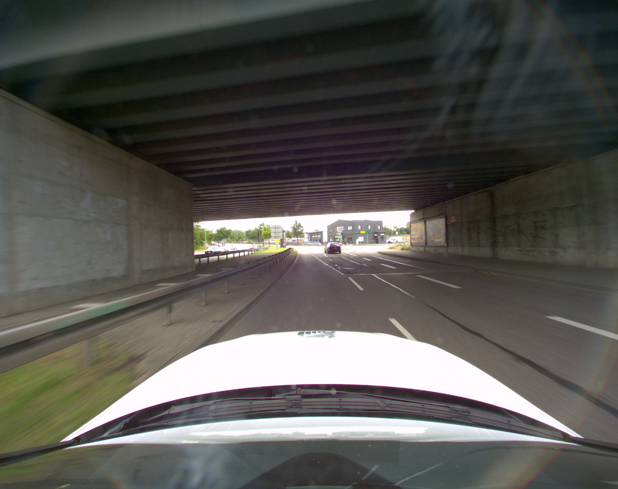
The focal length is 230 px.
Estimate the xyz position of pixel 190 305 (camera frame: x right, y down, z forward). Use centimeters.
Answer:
(-288, 145, 542)

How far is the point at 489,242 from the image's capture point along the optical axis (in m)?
15.8

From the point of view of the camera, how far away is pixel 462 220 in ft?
60.0

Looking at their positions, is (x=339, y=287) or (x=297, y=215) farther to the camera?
(x=297, y=215)

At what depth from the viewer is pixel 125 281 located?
789 centimetres

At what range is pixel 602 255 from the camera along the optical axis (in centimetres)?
963

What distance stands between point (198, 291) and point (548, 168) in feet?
55.2

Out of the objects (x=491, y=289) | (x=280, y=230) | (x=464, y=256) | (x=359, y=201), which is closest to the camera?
(x=491, y=289)

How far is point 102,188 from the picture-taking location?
714 cm

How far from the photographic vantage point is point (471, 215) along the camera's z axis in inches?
690

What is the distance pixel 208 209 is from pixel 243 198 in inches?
241

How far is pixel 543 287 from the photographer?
24.6ft

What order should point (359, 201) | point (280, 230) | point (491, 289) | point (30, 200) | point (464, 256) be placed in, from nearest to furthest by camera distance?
point (30, 200) → point (491, 289) → point (464, 256) → point (359, 201) → point (280, 230)

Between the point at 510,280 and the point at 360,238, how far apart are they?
60463 millimetres

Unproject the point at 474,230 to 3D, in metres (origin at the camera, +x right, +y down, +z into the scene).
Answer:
(12.01, -0.97, 17.25)

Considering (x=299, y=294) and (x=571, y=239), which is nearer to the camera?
(x=299, y=294)

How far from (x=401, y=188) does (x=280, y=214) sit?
1595cm

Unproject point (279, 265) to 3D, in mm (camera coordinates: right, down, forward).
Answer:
(-2144, 1433, 14819)

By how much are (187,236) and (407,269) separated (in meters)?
11.9

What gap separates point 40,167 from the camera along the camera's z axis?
5525mm

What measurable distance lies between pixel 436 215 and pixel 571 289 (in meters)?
15.1

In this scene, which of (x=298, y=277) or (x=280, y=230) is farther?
(x=280, y=230)

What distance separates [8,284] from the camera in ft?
16.0
